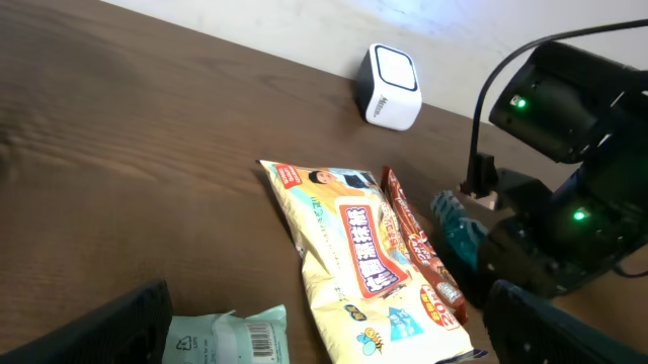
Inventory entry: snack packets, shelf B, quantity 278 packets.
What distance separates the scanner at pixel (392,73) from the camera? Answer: About 50.1 cm.
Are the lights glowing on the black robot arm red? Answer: No, they are green.
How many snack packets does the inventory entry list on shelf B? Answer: The entry lists 278 packets on shelf B.
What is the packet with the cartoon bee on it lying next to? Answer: It is lying next to a reddish packet on the table.
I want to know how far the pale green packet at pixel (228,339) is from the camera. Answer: About 19.3 cm.
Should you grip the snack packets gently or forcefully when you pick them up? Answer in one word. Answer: Gently
